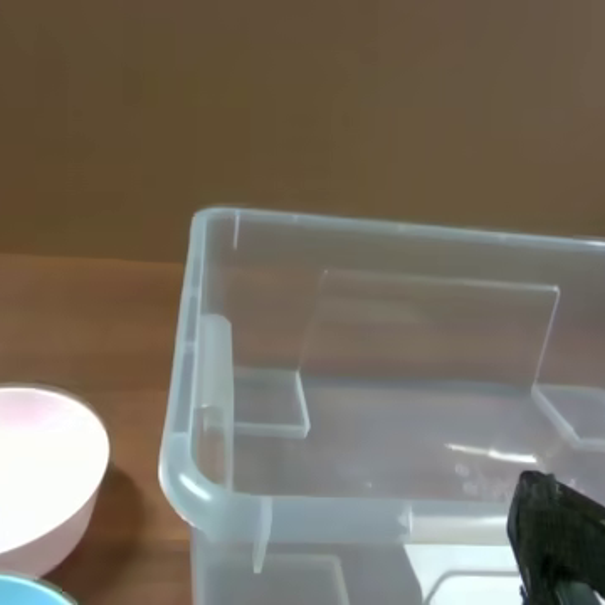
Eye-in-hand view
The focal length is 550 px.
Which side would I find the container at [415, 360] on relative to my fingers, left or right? Right
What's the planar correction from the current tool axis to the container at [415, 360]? Right 134 millimetres / down 165 millimetres
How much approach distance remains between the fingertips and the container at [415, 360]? 308 millimetres
